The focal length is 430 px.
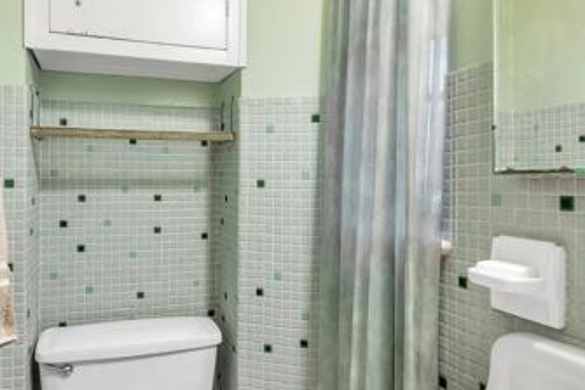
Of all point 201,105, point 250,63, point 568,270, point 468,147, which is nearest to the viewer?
point 568,270

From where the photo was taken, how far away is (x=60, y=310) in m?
1.37

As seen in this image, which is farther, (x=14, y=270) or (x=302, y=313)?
(x=302, y=313)

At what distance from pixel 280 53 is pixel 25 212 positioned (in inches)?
33.6

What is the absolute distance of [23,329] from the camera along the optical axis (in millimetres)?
1119

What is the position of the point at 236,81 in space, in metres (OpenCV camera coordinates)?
(-0.18, -0.36, 1.33)

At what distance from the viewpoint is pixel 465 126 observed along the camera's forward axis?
0.99 metres

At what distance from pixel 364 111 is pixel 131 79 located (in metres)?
0.82

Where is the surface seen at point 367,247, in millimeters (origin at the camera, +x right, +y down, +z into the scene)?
(176, 126, 1095)

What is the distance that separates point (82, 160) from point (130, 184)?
0.57 feet

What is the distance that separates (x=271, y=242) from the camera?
4.29 ft

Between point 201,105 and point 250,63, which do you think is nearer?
point 250,63

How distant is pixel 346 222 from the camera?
114 cm

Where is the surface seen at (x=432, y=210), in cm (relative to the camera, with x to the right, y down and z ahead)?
(30, 3, 99)

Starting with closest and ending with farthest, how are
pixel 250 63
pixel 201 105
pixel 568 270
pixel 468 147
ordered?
pixel 568 270
pixel 468 147
pixel 250 63
pixel 201 105

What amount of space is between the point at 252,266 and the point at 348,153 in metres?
0.45

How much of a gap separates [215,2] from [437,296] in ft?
3.22

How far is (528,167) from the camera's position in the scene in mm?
842

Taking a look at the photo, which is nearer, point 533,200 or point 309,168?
point 533,200

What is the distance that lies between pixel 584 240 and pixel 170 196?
1.17 m

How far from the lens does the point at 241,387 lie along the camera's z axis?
52.3 inches

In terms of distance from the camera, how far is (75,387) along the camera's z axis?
1.18 meters

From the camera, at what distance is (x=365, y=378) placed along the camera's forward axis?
1084 mm
